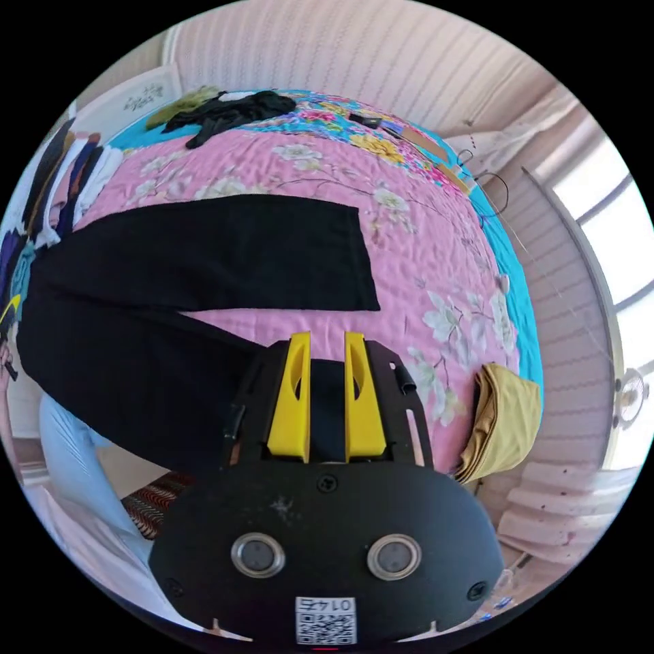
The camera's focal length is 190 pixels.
Please report the distance between the lens and the black pants @ <204, 272>. Roughly is fine. Don't guess: give 'N/A' if it isn't shown.
Answer: about 0.23 metres
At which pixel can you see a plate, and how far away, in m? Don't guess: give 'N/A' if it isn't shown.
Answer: N/A
